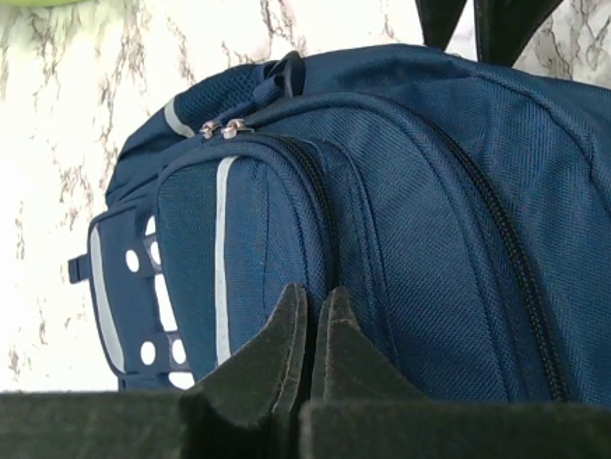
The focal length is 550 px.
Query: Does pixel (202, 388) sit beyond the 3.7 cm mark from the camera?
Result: yep
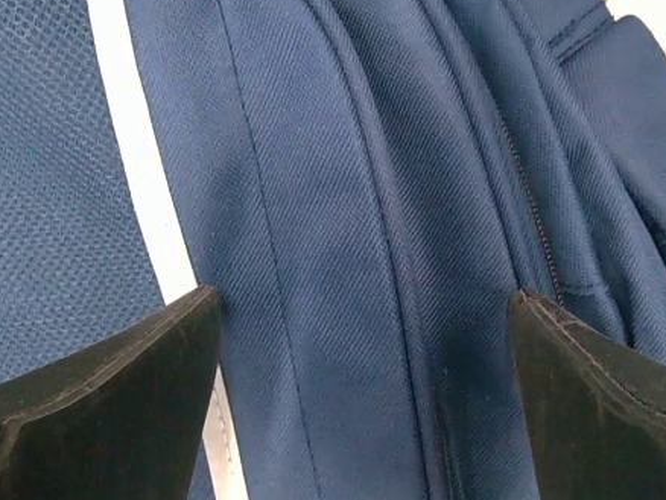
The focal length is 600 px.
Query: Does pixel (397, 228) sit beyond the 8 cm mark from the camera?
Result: yep
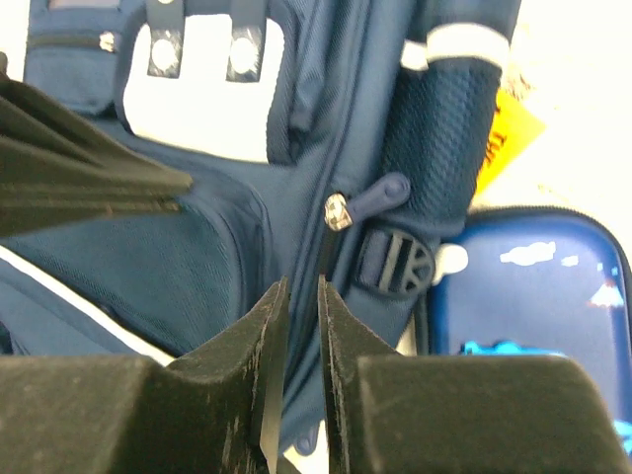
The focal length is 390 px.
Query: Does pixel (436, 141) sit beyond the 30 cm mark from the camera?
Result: nope
